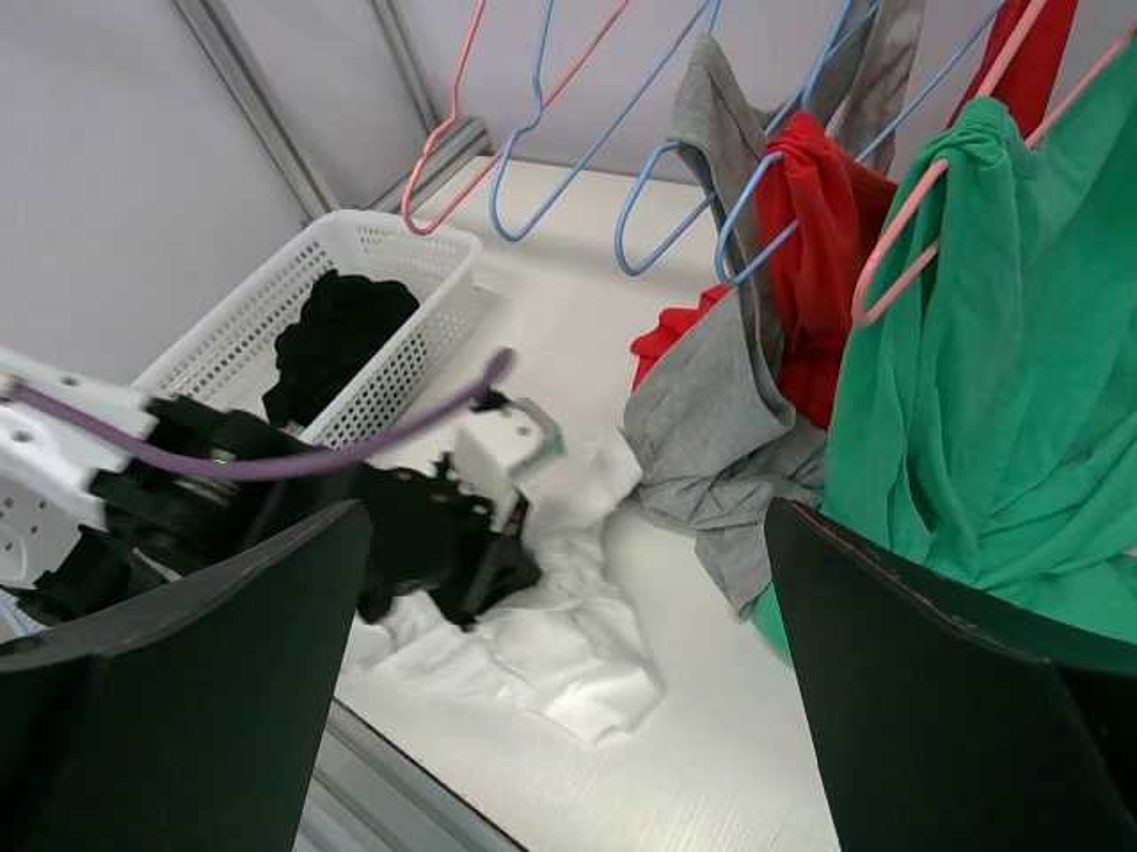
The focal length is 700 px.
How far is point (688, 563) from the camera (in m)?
0.56
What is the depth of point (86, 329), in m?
0.79
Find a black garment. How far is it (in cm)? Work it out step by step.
Location: (352, 311)
Edges: (265, 405), (378, 283)
Span in pixels = √((378 - 265)² + (405 - 283)²) = 166 px
Actual span ≈ 18.5 cm
Distance = focal length × actual span / span in pixels = 700 × 18.5 / 166 = 78.0 cm
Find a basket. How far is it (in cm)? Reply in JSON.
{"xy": [222, 364], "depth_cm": 77.6}
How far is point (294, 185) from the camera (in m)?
0.85
